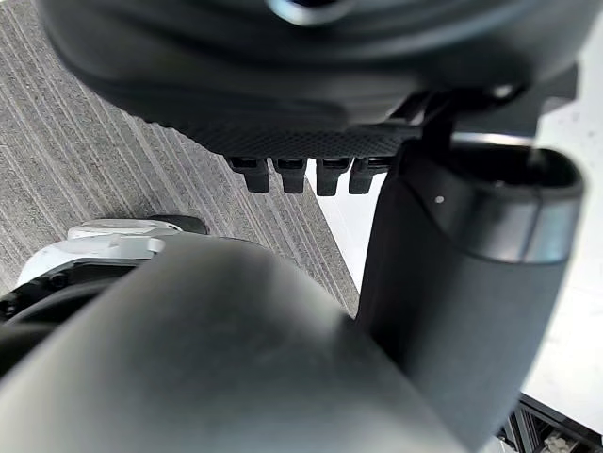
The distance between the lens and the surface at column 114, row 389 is 5.0 centimeters.
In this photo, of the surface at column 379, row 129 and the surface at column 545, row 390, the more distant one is the surface at column 545, row 390.
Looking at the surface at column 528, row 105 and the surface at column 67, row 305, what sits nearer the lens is the surface at column 528, row 105.
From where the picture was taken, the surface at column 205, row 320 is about 6.6 centimeters away.
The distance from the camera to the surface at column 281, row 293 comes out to 7.3 centimeters.
